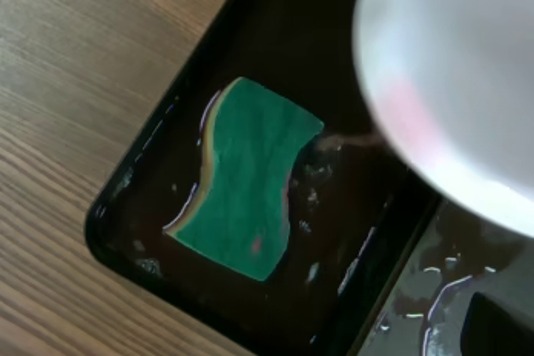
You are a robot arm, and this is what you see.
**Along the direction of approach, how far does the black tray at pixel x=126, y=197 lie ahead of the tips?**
0.211m

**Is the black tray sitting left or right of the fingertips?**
left

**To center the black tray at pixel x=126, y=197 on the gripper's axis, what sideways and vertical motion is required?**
0.059m to the left and 0.104m down

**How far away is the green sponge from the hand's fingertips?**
0.243m

